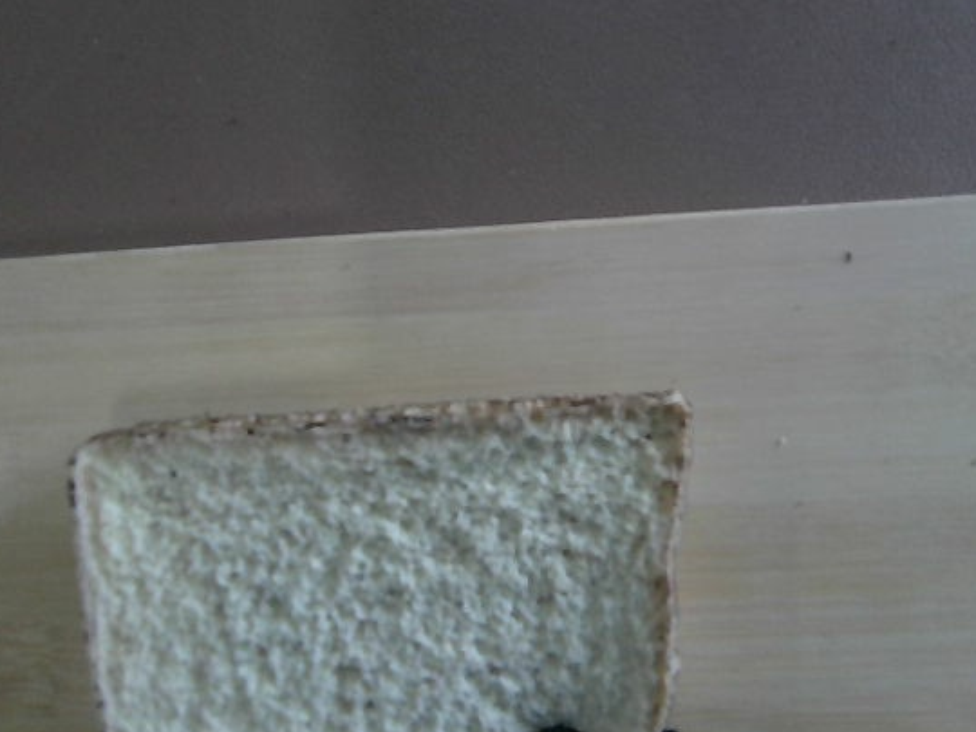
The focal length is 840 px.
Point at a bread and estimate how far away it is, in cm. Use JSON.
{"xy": [230, 526], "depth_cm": 15.0}
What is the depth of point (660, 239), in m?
0.160
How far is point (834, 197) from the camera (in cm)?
17.0
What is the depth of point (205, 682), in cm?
15.0
